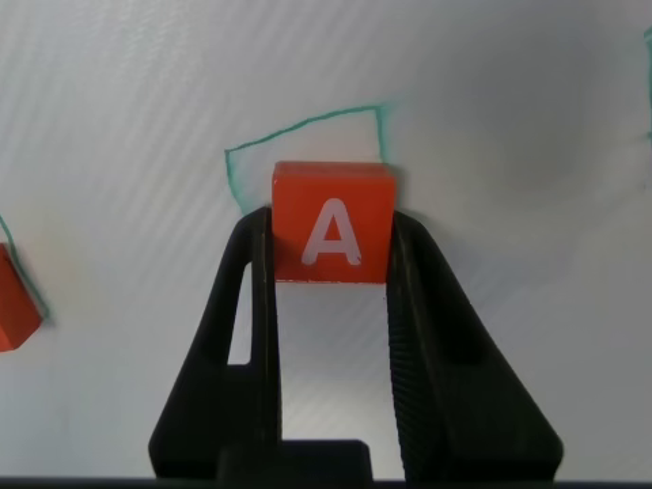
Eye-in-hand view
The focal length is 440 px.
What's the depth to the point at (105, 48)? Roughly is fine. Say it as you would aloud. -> Four inches.
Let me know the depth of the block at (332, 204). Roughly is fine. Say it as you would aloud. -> Four inches.
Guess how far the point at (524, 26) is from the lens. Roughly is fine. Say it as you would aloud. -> Four inches.
